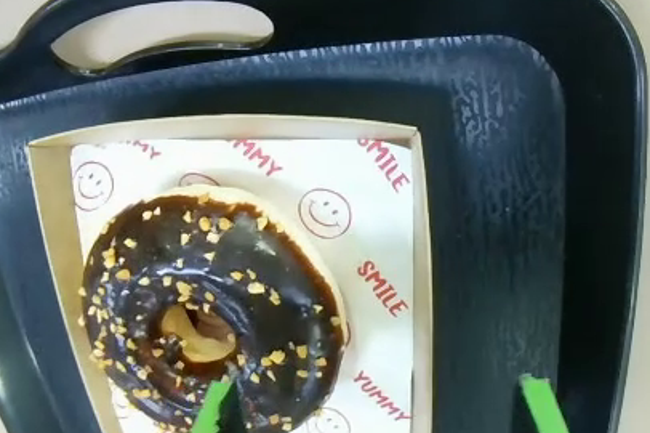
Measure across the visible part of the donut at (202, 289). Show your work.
True span ~ 8.8 cm
Edges: (121, 210), (305, 418)
Apparent span = sqrt((305 - 121)**2 + (418 - 210)**2) = 278 px
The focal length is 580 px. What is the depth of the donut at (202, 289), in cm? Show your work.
Depth = focal length * true span / apparent span = 580 * 8.8 / 278 = 18.4 cm
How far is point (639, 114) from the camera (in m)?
0.130
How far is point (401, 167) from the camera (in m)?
0.168
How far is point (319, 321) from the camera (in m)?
0.169
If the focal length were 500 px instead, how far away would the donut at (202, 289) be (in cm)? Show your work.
Depth = focal length * true span / apparent span = 500 * 8.8 / 278 = 15.8 cm
